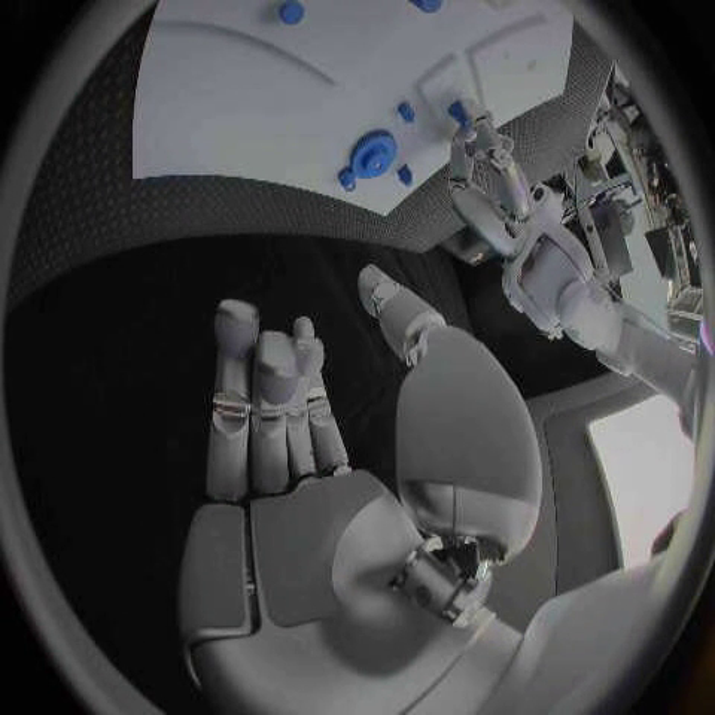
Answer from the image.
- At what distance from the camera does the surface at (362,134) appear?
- 17.4cm
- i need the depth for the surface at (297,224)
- 28.8cm
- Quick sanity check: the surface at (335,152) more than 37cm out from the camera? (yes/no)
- No
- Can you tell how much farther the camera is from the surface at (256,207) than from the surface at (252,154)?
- 7.0cm
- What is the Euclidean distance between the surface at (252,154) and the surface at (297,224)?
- 14.8cm
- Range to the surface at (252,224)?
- 23.2cm
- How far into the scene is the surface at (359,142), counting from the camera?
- 18.1cm
